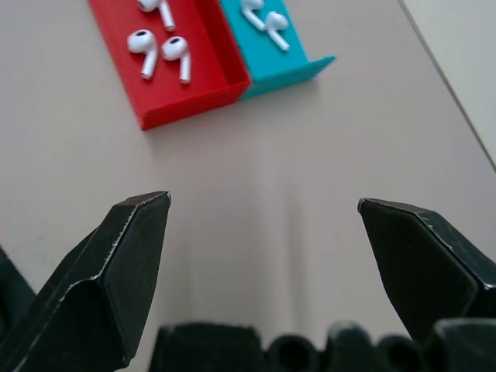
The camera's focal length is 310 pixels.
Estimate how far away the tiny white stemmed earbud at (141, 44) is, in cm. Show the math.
Real size ~ 2.5 cm
Endpoints: (135, 31), (153, 67)
Apparent size = sqrt((153 - 135)**2 + (67 - 31)**2) = 40 px
Depth = focal length * real size / apparent size = 310 * 2.5 / 40 = 19.4 cm
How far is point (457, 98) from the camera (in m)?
0.305
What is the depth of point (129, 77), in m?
0.199
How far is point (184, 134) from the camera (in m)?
0.208
